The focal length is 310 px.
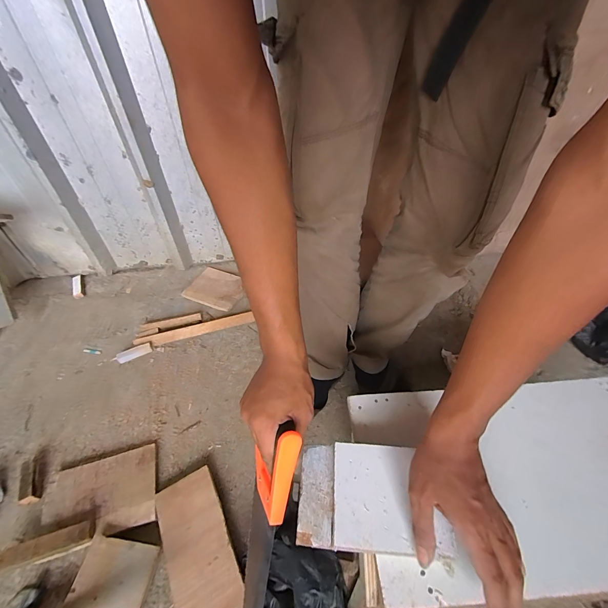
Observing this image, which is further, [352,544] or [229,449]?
[229,449]

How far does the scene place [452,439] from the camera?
29.8 cm

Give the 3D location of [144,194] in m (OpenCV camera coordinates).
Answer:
(-0.446, -0.307, 0.859)

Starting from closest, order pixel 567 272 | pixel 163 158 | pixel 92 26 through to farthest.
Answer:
pixel 567 272 → pixel 92 26 → pixel 163 158

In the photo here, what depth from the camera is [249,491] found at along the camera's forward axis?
59.5 cm

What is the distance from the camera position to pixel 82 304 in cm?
96.3

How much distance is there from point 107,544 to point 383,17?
0.852m

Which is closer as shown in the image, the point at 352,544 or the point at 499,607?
the point at 499,607

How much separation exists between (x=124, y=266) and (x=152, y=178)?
354 millimetres

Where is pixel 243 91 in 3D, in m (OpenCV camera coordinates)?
(-0.044, -0.157, 0.227)

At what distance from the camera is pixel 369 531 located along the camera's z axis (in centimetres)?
31.8

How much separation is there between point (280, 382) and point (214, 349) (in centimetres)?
55.2

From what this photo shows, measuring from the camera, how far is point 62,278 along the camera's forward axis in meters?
1.012

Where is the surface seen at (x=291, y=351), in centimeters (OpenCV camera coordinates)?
(-1.3, 5.1, 33.3)

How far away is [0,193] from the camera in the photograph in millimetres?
819

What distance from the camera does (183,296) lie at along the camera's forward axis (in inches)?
38.20

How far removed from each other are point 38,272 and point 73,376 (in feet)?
1.450

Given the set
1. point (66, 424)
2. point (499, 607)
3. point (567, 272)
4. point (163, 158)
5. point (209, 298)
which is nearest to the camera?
point (567, 272)

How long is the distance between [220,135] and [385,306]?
16.51 inches

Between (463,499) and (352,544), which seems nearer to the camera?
(463,499)

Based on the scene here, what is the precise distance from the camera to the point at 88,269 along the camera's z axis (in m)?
1.015

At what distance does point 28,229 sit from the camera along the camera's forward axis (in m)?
0.877

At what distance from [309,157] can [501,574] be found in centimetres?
46.1
